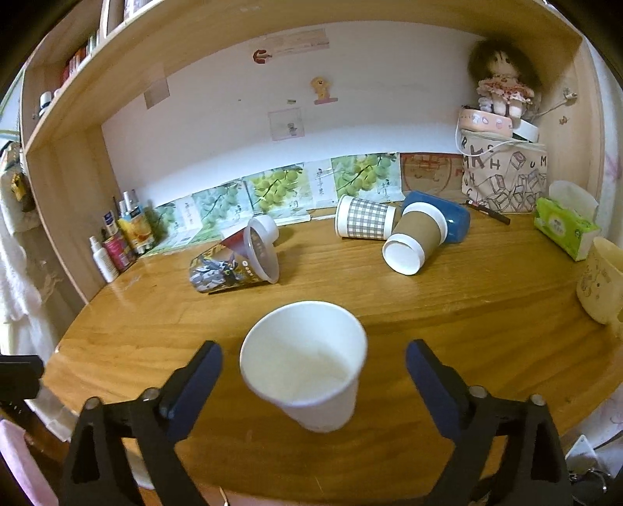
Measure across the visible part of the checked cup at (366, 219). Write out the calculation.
Actual size ≈ 5.9 cm
Endpoints: (363, 238), (370, 200)
Size in pixels = √((370 - 363)² + (238 - 200)²) = 39 px
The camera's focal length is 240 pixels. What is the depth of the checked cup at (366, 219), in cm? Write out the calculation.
Distance = focal length × actual size / size in pixels = 240 × 5.9 / 39 = 36.3 cm
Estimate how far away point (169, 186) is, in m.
0.533
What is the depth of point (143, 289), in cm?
39.8
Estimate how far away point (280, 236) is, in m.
0.446
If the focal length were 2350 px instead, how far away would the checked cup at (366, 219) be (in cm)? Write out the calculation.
Distance = focal length × actual size / size in pixels = 2350 × 5.9 / 39 = 355.5 cm
